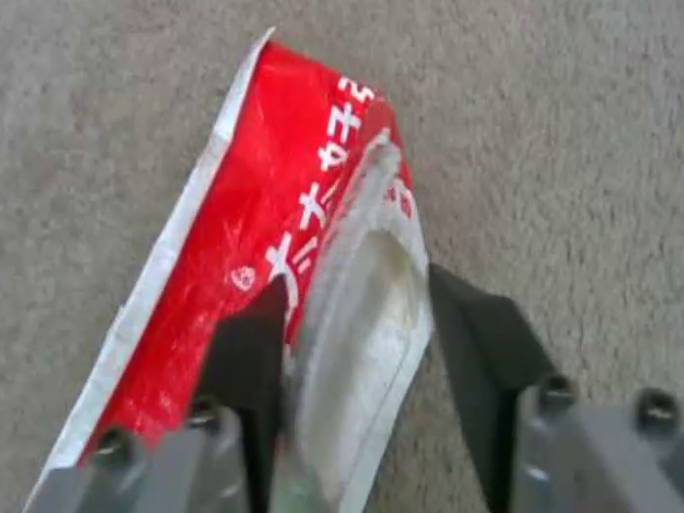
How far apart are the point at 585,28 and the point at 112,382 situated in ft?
0.720

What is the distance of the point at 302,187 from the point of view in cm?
17.7

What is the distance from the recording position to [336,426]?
14.2 centimetres

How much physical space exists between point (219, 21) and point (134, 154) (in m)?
0.058

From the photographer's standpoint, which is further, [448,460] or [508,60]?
[508,60]

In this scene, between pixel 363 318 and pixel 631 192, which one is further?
pixel 631 192

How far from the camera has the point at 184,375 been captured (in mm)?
158

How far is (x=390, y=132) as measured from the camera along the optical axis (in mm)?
185

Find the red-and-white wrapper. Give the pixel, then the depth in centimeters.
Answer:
[265,239], 17.2 centimeters

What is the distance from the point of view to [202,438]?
73 mm

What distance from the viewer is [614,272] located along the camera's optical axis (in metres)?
0.186

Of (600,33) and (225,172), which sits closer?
(225,172)

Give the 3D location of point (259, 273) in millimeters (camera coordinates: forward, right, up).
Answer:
(169, -29, -4)

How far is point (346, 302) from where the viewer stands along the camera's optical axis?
0.135 m

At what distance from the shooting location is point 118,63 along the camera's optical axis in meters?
0.201

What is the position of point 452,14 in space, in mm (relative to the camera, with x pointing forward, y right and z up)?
(213, 49, 80)

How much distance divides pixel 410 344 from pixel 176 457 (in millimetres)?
99

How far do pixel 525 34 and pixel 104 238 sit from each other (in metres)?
0.187
